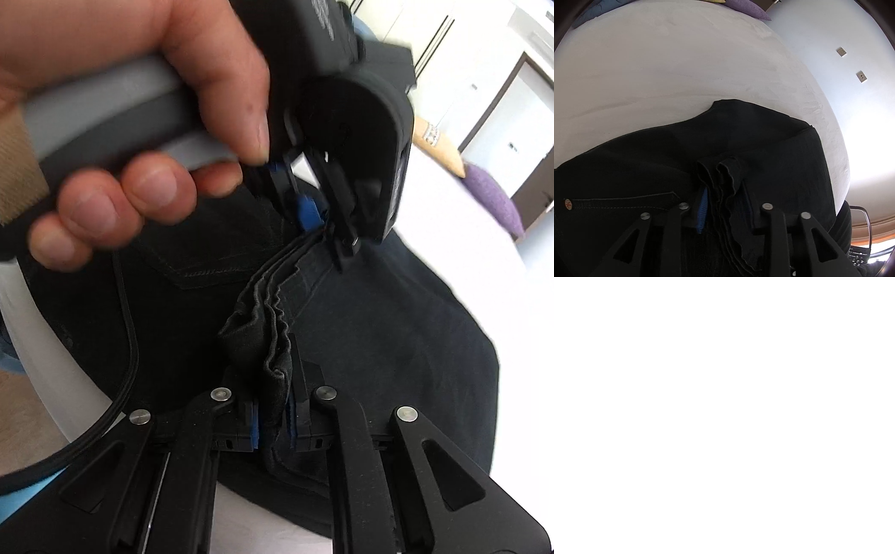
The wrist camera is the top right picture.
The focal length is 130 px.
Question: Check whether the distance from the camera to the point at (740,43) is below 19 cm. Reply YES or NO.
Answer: NO

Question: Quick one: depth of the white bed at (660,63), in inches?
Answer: It's 5.7 in away.

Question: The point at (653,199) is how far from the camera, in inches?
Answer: It's 3.7 in away.

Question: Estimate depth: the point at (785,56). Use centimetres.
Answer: Estimated at 38.5 cm.

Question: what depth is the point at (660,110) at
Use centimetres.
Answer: About 13.0 cm from the camera.

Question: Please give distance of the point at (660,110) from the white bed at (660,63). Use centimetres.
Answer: My estimate is 8.1 cm.

